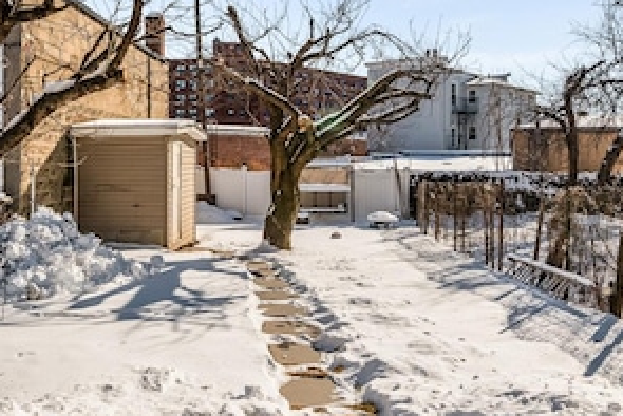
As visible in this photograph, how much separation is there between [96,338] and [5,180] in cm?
657

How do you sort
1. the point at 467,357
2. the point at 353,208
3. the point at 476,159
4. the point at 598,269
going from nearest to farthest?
the point at 467,357, the point at 598,269, the point at 353,208, the point at 476,159

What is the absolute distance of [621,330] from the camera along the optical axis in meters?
7.08

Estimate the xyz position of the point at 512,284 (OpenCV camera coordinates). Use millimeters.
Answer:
(2756, 1042, 9710)

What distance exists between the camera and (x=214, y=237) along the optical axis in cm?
1597

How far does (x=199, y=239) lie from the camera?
15.5 meters

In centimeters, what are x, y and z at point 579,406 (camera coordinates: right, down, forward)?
(159, 118, 424)

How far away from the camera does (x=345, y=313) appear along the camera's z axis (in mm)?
7563

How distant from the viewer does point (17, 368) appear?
16.4 feet

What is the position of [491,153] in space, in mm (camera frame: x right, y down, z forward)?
(12435, -3893, 48469)

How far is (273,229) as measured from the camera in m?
13.6

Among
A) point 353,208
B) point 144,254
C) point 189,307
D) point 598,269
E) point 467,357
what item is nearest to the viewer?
point 467,357

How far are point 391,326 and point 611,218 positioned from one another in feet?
13.2

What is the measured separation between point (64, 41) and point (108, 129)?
219 cm

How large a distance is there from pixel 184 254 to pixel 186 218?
7.02 ft

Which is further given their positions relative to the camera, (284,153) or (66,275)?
(284,153)

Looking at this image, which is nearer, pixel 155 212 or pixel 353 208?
pixel 155 212

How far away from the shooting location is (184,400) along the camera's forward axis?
14.5ft

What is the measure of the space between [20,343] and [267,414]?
2.62m

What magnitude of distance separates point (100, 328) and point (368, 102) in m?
8.65

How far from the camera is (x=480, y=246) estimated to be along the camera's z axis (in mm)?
13548

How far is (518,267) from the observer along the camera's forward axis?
34.9ft

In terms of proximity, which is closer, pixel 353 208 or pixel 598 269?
pixel 598 269
